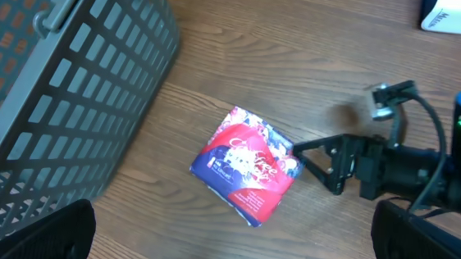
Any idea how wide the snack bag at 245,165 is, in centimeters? Approx. 13.0 cm
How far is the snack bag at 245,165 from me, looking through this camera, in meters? Approx. 0.370 m
